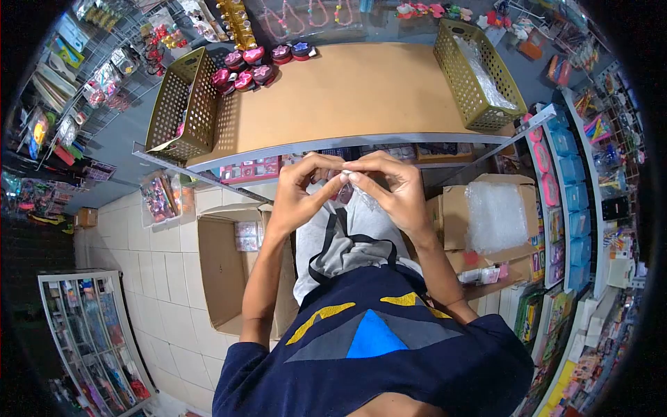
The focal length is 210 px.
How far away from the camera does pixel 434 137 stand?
0.412m

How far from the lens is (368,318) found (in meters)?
0.286

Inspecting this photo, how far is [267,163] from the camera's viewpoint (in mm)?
629

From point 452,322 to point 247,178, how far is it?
63.1 centimetres

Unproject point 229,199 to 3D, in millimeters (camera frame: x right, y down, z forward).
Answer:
(-614, -83, 1259)

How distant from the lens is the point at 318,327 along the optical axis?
0.290 metres

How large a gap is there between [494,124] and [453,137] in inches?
4.44

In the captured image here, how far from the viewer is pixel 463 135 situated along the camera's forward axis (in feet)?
1.330

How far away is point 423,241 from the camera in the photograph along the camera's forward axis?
0.876 feet

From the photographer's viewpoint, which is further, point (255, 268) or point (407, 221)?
point (255, 268)

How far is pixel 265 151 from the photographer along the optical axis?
17.76 inches

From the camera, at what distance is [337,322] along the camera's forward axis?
0.957 feet

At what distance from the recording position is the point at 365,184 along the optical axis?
10.23 inches

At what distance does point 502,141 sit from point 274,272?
63.7cm

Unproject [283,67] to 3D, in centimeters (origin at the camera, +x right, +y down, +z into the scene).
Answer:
(-10.7, -36.2, 44.0)

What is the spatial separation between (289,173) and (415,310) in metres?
0.270

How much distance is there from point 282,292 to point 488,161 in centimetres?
130.9

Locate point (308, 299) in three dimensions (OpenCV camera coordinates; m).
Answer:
(-0.041, 0.199, 0.460)

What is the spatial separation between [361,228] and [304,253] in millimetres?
178
